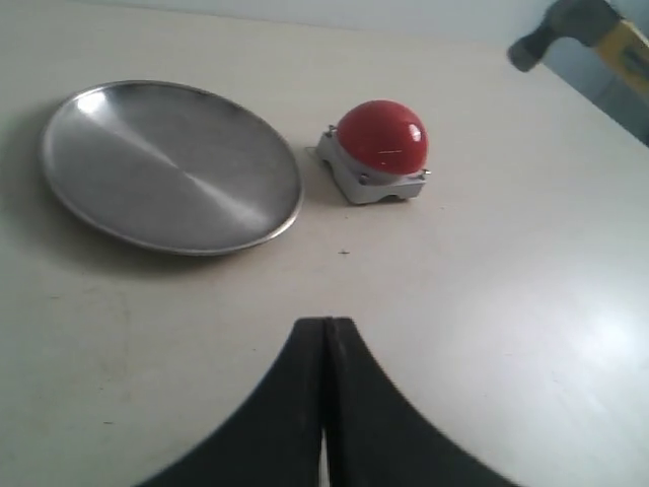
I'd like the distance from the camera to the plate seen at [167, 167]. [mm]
That's 375 millimeters.

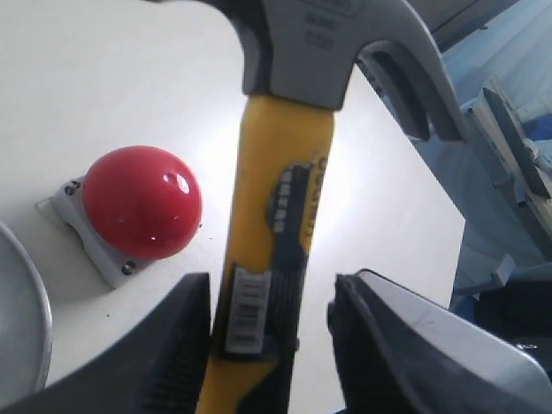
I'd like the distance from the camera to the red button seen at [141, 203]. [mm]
That's 291 millimeters.

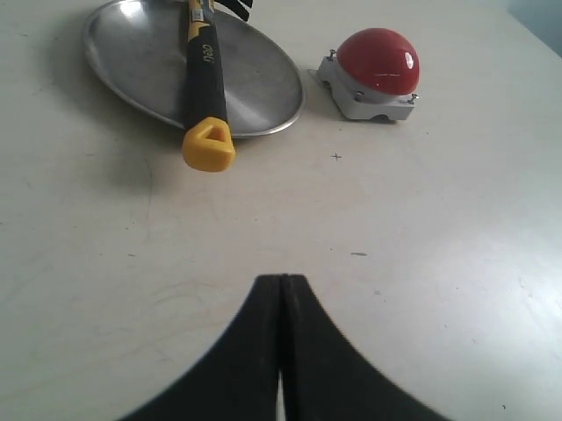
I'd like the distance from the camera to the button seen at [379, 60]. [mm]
That's 399 millimeters.

